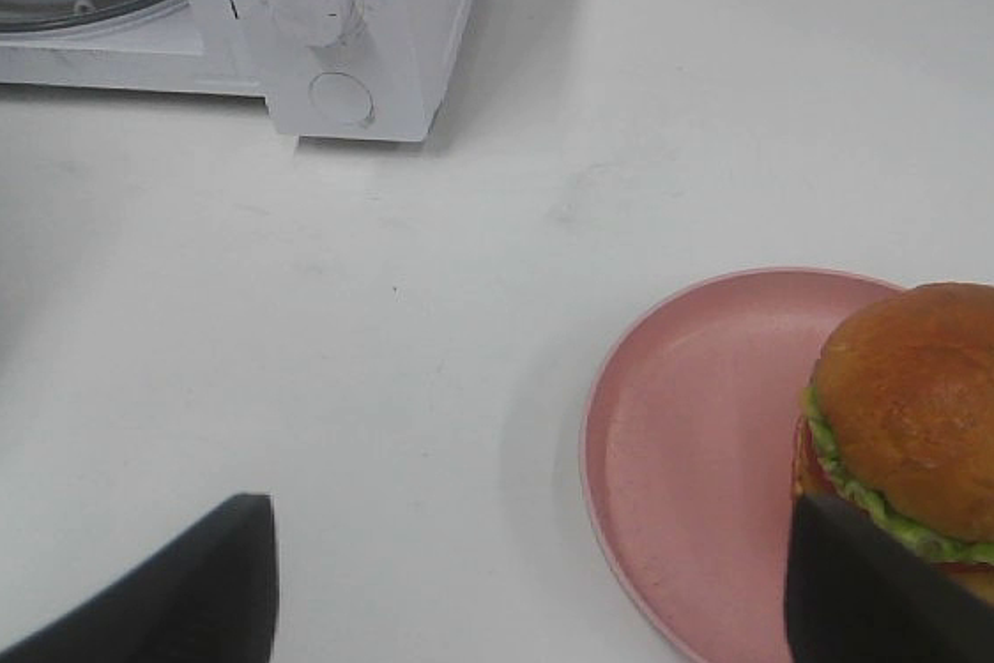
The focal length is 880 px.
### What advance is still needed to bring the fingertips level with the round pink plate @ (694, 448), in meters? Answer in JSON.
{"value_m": 0.239}

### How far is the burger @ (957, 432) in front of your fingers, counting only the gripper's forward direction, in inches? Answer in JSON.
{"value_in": 5.8}

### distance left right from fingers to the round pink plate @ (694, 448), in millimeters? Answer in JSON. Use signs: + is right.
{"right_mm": 75}

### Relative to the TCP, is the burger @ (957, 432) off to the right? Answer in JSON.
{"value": true}

